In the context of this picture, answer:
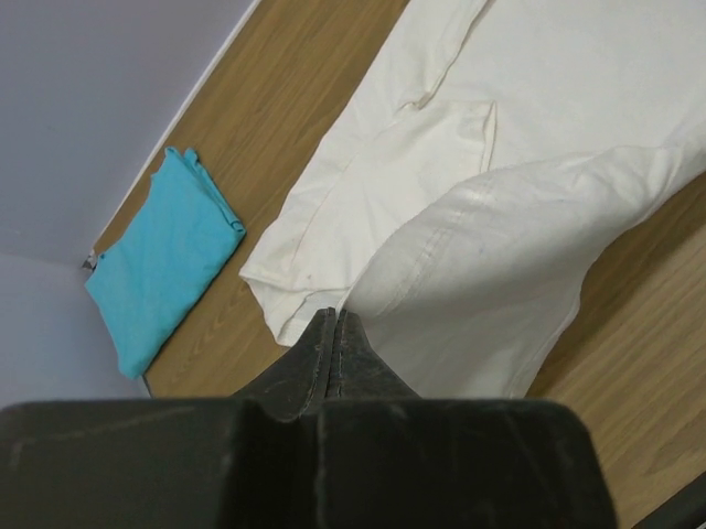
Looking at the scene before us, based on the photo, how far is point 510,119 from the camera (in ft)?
1.22

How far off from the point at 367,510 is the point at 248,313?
478 mm

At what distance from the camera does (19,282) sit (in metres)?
0.62

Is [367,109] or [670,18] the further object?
[367,109]

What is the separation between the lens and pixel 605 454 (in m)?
0.29

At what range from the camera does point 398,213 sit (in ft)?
1.33

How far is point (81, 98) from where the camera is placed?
57.3 cm

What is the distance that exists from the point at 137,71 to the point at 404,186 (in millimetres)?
438

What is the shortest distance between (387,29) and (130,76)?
367mm

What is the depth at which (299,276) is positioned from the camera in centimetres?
44.8

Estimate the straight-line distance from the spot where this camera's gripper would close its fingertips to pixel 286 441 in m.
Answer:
0.10

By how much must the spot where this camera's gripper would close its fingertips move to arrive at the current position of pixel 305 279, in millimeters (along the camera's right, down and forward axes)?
(-47, -7, 296)

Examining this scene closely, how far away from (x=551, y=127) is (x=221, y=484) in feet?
1.26

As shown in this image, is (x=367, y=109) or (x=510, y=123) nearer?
(x=510, y=123)

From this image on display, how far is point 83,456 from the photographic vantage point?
0.03m

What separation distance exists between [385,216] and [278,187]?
0.516ft

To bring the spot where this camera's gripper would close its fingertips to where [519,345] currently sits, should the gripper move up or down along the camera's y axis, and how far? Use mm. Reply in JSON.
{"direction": "down", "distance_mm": 32}

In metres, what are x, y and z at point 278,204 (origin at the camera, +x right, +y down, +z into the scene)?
(-0.090, -0.077, 0.500)

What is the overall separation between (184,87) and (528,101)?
1.667ft

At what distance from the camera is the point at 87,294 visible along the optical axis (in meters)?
0.70

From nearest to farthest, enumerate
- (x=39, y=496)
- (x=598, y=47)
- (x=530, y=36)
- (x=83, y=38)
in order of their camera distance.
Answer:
1. (x=39, y=496)
2. (x=598, y=47)
3. (x=530, y=36)
4. (x=83, y=38)

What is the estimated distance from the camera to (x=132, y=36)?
0.56 m

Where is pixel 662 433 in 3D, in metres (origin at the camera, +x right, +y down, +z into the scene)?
(0.199, 0.106, 0.276)

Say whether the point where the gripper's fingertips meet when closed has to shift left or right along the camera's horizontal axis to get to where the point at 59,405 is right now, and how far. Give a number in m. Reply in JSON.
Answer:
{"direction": "left", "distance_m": 0.018}

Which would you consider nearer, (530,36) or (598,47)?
(598,47)

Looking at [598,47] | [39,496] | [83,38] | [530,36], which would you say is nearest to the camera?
[39,496]

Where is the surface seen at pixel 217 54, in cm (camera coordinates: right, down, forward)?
(-20.3, -31.9, 63.0)
